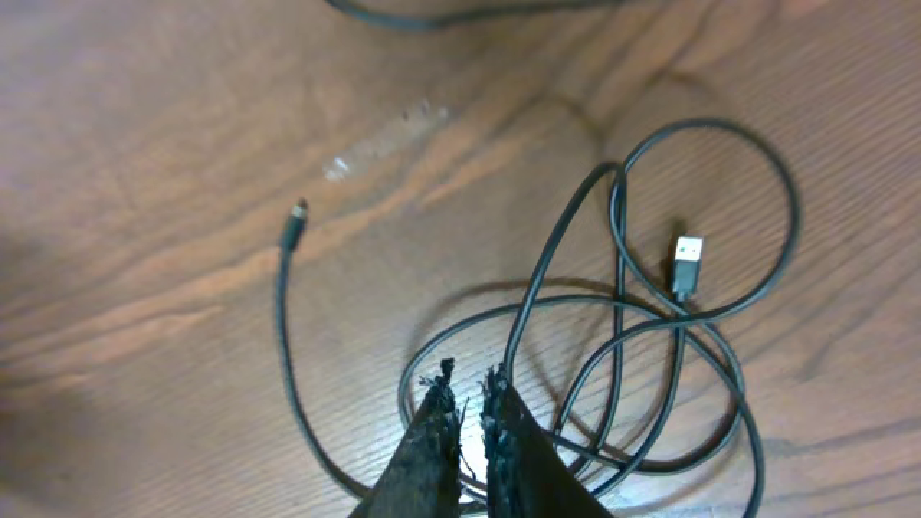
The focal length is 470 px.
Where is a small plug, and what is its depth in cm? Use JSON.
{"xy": [688, 246], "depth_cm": 24.3}
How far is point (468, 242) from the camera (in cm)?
27.1
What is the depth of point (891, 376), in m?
0.243
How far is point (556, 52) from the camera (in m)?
0.263
